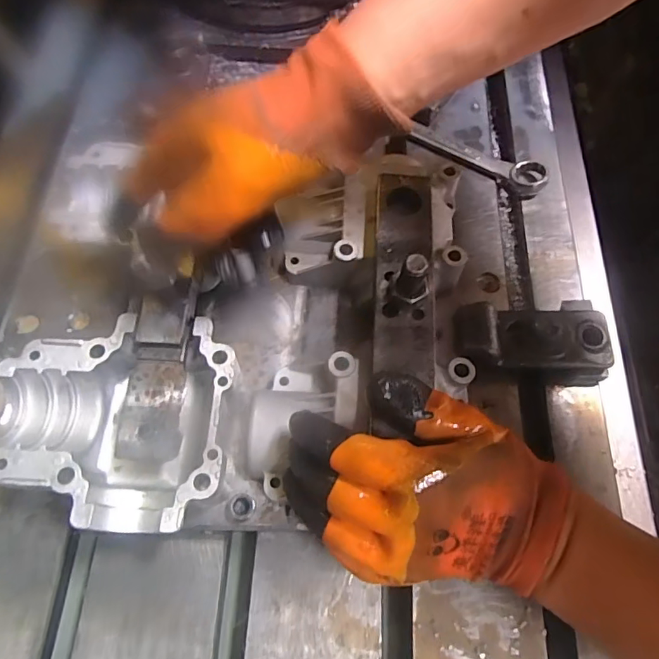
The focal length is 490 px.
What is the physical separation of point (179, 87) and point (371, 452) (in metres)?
0.45

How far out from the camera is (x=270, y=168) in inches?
9.73

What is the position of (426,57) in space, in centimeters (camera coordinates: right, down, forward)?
(4.8, -13.4, 25.0)

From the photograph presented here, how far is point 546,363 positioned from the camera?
1.228 feet

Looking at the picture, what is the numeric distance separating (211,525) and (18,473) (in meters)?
0.12

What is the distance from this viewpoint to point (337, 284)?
398 millimetres

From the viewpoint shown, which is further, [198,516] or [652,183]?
[652,183]

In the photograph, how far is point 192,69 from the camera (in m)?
0.52

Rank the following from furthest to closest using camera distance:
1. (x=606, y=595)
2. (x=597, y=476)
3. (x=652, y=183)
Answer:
1. (x=652, y=183)
2. (x=597, y=476)
3. (x=606, y=595)

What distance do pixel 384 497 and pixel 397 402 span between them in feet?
0.16

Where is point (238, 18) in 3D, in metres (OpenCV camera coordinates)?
(-0.091, -0.314, 0.518)

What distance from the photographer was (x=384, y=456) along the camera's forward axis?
0.800 feet

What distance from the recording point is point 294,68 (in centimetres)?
25.1

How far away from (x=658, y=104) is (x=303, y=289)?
602 mm

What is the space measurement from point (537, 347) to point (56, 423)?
34.3 cm

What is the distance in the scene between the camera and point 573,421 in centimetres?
38.3

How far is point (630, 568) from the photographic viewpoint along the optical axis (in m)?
0.23

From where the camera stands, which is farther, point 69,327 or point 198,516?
point 69,327

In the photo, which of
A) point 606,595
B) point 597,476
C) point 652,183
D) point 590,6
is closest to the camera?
point 606,595

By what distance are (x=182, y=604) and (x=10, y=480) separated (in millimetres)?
132

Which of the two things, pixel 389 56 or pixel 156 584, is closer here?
pixel 389 56

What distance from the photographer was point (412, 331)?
1.032 ft

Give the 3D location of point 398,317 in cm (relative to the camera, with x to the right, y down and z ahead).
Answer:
(4.5, -0.7, 32.0)
